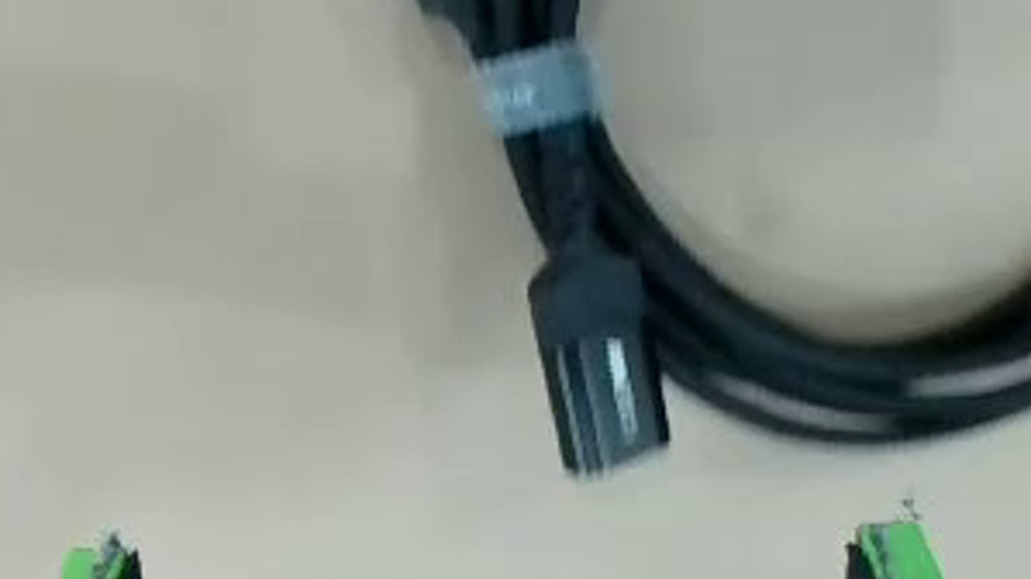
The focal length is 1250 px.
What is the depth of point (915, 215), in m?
0.210
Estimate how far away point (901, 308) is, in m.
0.214
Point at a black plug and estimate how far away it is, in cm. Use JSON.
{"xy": [591, 298], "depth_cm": 18.3}
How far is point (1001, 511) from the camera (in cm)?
22.9
